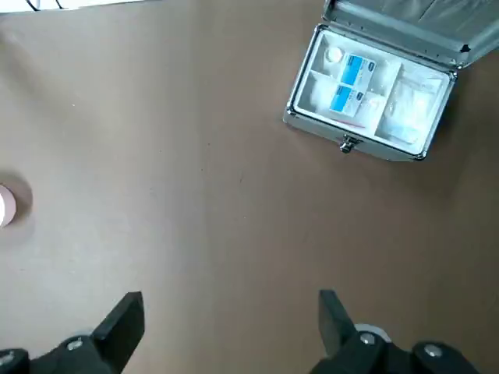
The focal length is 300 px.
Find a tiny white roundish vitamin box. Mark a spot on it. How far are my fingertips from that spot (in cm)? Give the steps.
Where the fingertips would meet: pixel (233, 294), depth: about 15.6 cm
Tiny white roundish vitamin box: pixel (8, 202), depth: about 63.7 cm
Ahead = object depth - fingertip depth = 63.7 - 15.6 = 48.1 cm
Right of the fingertips: about -50.7 cm
Down from the fingertips: about -2.5 cm
Total distance = sqrt(ahead^2 + right^2 + down^2) = sqrt(48.1^2 + (-50.7)^2 + (-2.5)^2) = 69.9 cm
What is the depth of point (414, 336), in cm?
64.2
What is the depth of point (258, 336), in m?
0.654
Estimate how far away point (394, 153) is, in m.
0.533
